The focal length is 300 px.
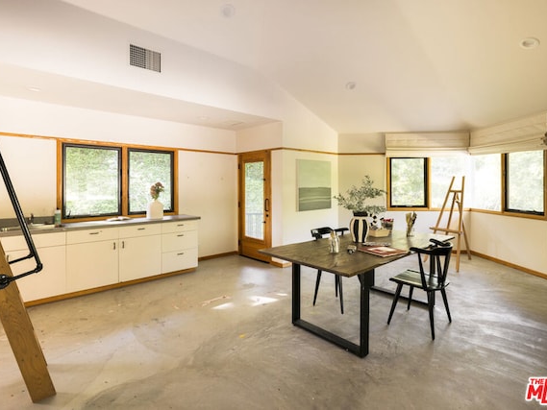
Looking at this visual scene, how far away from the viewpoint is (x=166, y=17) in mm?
3425

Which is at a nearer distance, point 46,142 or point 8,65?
point 8,65

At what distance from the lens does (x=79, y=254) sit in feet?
12.0

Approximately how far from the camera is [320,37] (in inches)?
151

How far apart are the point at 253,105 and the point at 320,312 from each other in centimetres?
319

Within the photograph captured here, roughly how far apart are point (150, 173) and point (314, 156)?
2978 millimetres

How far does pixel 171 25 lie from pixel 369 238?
11.4 feet

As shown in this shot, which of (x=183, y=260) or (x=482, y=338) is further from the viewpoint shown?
(x=183, y=260)

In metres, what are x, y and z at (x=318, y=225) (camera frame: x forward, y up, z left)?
(5.84, -0.39, -0.87)

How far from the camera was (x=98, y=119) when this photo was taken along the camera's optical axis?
14.2 ft

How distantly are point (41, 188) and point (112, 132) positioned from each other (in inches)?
49.2

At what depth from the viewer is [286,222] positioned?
5.25 m

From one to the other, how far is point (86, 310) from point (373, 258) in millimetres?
3174

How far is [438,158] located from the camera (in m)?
6.09

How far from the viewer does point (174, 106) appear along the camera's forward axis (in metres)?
4.15

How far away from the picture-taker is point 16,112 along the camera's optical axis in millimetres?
3680

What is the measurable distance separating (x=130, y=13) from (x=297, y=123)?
2.99m

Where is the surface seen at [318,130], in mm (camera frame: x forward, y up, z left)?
(5800, 1449, -867)

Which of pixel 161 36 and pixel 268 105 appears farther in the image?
pixel 268 105

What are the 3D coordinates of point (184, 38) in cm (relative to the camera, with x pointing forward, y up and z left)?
(379, 213, 115)

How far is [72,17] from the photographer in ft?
10.0

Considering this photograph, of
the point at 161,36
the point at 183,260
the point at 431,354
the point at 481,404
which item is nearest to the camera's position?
the point at 481,404

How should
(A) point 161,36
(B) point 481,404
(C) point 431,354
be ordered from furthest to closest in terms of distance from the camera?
(A) point 161,36
(C) point 431,354
(B) point 481,404
